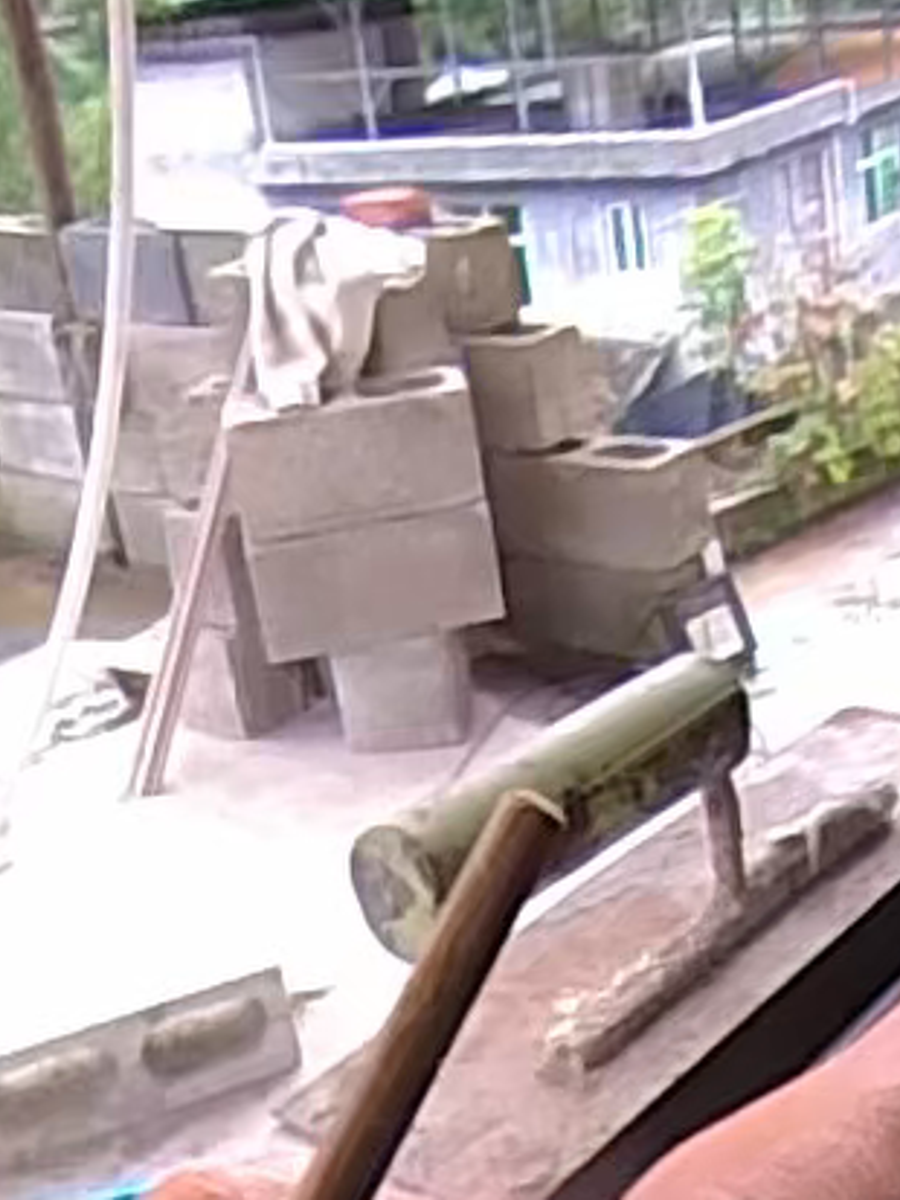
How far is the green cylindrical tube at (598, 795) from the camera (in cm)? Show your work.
Endpoints: (360, 913), (748, 688)
True span ≈ 10.5 cm
Apparent span = √((748 − 360)² + (913 − 688)²) = 449 px
Focal length ≈ 1830 px
Distance from the camera = focal length × true span ÷ apparent span = 1830 × 10.5 ÷ 449 = 42.8 cm
